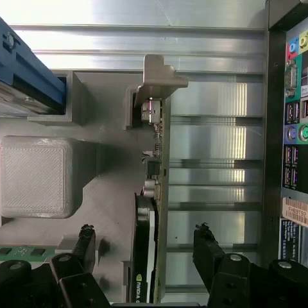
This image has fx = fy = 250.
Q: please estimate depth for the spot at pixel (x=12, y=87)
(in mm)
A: 108
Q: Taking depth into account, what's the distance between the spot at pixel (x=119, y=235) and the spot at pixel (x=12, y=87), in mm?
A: 162
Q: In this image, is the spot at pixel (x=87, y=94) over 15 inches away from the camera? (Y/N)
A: N
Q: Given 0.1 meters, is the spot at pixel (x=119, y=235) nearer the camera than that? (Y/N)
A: N
